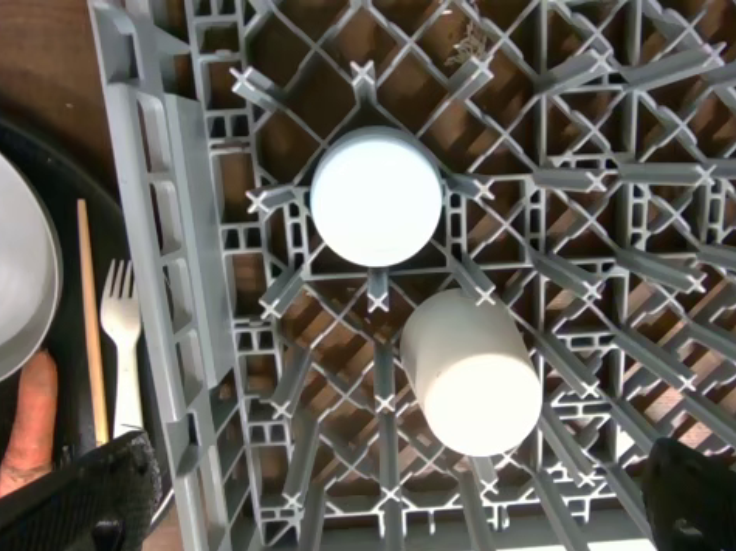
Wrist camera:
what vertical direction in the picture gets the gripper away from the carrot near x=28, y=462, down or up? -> Up
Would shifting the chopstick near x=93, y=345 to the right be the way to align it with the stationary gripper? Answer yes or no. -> Yes
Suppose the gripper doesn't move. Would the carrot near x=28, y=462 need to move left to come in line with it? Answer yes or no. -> No
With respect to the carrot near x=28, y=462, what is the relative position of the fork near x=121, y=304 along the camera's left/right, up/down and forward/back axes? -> 0.068 meters right, 0.106 meters up, 0.010 meters back
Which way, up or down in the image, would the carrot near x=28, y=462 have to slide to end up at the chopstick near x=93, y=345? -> Up
